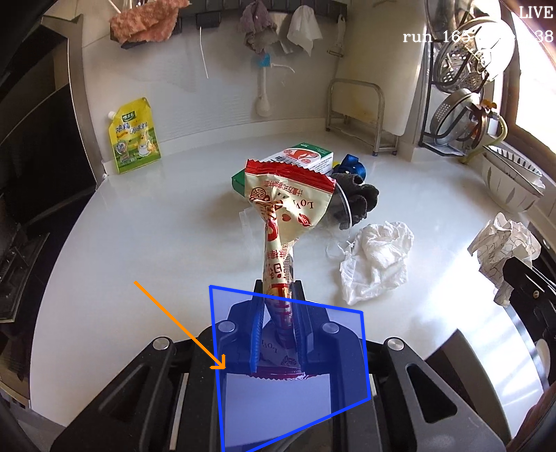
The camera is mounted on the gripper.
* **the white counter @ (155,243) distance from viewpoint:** 23.6 centimeters.
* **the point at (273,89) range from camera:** 47.3 centimeters.
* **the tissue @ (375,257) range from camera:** 19.2 centimeters.
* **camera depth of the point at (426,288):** 17.6 centimeters.
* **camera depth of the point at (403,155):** 43.5 centimeters.
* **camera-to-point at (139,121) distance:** 39.6 centimeters.
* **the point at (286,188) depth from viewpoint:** 10.1 centimeters.
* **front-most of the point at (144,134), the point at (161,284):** The point at (161,284).
